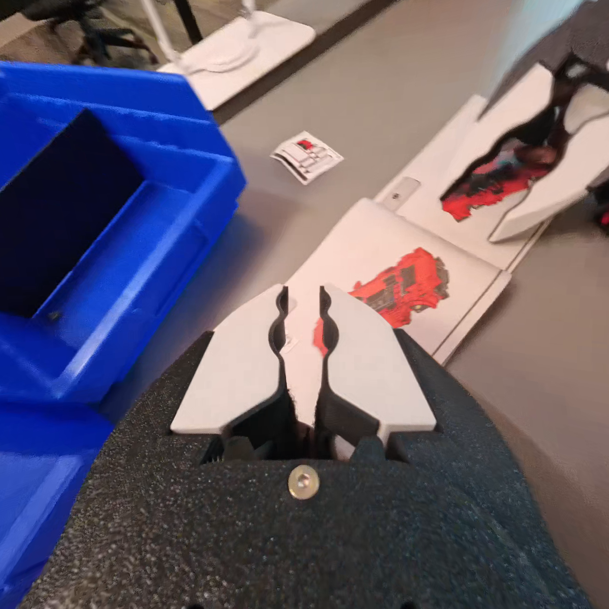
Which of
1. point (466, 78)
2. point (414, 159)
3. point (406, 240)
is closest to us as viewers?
point (406, 240)

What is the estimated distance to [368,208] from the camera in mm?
232

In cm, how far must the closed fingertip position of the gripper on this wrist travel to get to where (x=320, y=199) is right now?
14.5

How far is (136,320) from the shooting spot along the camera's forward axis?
17.6 centimetres

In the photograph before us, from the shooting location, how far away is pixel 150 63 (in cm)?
191.1

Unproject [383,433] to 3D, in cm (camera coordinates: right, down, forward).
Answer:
(1.9, 3.2, 6.3)

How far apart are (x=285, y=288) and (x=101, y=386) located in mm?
149

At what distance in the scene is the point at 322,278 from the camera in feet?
0.716

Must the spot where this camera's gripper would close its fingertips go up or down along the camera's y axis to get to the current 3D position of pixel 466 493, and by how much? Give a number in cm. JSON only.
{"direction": "down", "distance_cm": 4.6}

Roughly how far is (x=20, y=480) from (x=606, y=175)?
44.1 cm

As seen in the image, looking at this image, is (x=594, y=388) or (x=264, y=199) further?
(x=264, y=199)

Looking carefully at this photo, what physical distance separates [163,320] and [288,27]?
0.476 m

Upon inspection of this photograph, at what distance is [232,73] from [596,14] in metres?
0.380

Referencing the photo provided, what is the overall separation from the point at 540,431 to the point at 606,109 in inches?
8.28

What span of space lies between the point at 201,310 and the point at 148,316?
50 mm

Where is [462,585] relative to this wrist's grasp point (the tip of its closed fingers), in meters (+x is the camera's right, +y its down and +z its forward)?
(0.024, 0.051, -0.106)

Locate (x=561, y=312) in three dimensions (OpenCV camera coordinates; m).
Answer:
(0.179, 0.005, 0.178)

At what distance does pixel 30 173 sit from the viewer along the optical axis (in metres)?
0.208

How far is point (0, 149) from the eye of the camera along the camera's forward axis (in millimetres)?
275

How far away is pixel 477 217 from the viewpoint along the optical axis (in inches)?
8.50

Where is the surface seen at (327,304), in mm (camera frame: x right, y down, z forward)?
(11, 0, 122)

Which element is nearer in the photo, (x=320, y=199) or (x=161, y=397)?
(x=161, y=397)

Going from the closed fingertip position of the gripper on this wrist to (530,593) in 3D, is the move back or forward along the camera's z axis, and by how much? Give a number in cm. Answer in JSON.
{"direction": "back", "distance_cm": 10.7}

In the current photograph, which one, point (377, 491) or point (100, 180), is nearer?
point (377, 491)

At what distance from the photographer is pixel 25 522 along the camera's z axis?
12.7 centimetres

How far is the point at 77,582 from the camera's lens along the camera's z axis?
0.128 feet

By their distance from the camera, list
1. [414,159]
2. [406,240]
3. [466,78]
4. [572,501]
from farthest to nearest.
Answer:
1. [466,78]
2. [414,159]
3. [406,240]
4. [572,501]
